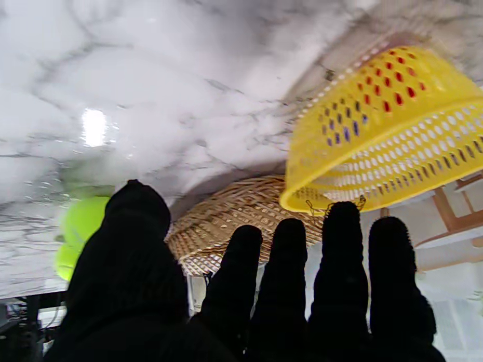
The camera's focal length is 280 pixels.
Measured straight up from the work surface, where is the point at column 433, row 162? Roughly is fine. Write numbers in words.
Five centimetres.
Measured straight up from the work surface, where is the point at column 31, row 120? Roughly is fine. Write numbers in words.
Zero centimetres.
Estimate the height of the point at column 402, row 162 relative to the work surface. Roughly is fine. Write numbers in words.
Four centimetres.
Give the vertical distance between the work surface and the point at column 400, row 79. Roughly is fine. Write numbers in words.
Four centimetres.
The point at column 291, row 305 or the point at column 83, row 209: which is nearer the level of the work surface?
The point at column 83, row 209.
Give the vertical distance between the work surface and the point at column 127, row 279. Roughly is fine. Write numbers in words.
Thirteen centimetres.
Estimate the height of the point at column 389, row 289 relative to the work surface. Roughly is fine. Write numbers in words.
Fourteen centimetres.
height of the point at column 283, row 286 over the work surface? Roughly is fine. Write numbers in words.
Thirteen centimetres.
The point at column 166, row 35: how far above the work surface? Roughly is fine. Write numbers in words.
Zero centimetres.
